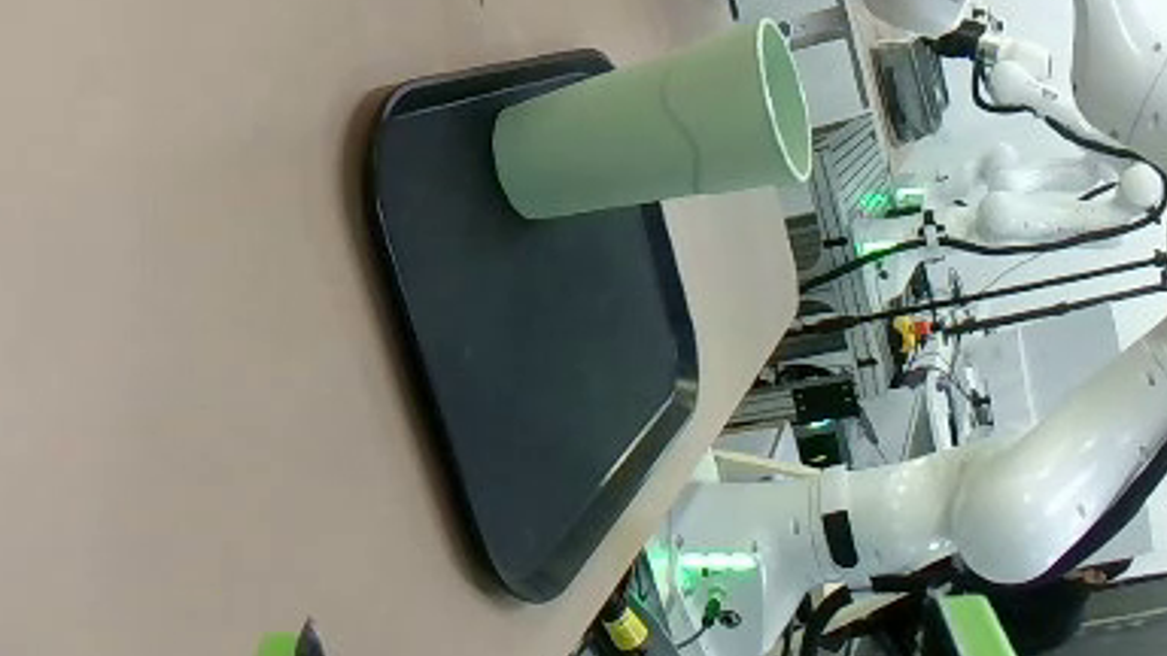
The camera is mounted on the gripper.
<question>need width of the cup near x=709, y=119</question>
<answer>70 millimetres wide.</answer>
<question>What is the length of the cup near x=709, y=119 at its widest or tallest, whichever is longer?</question>
<answer>170 millimetres.</answer>
<question>Distance between the black tray near x=548, y=332 and the cup near x=709, y=119 please</question>
<answer>I get 159 millimetres.</answer>
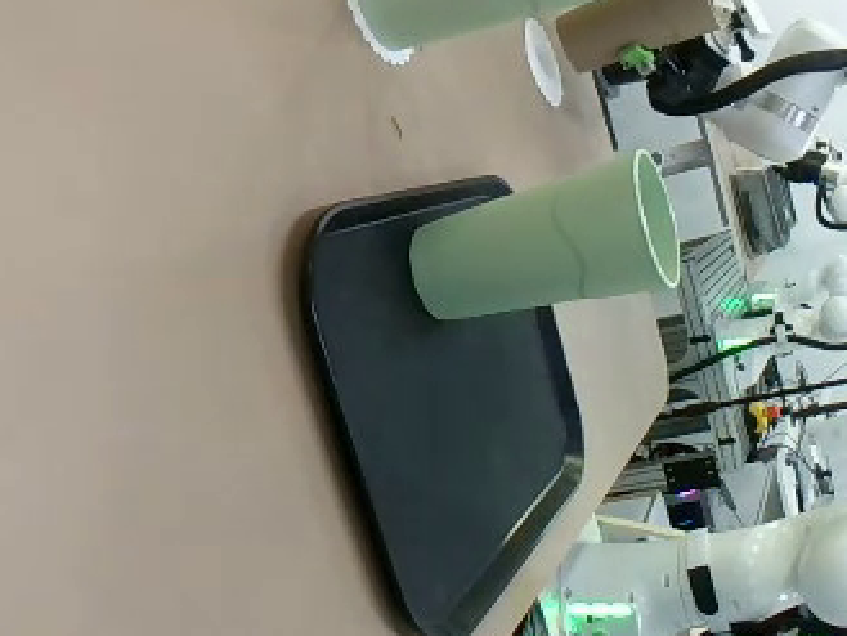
<question>Distance between the cup near x=593, y=235 and the black tray near x=456, y=415 please</question>
<answer>I get 159 millimetres.</answer>
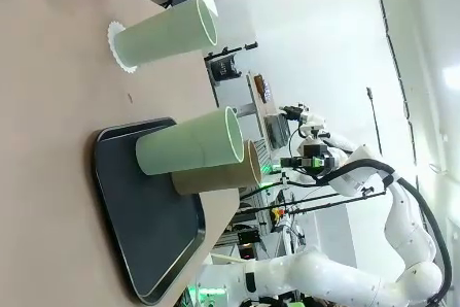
<question>Distance between the white doily coaster near x=115, y=28 and the mint cup near x=207, y=141 please</question>
<answer>I get 273 millimetres.</answer>
